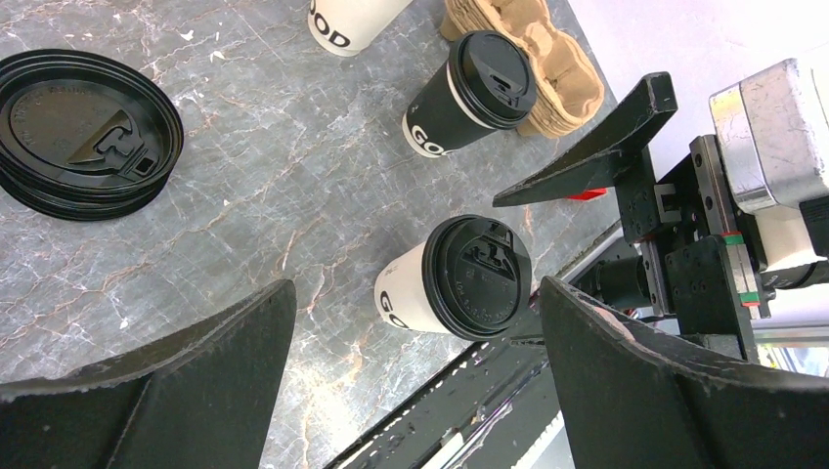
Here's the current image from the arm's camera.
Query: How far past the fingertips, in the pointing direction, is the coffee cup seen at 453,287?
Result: roughly 7 centimeters
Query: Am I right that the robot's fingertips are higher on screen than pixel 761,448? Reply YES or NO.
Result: YES
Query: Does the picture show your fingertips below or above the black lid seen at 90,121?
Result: below
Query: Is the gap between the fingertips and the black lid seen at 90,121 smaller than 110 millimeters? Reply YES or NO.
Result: NO
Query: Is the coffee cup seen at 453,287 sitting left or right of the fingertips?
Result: right
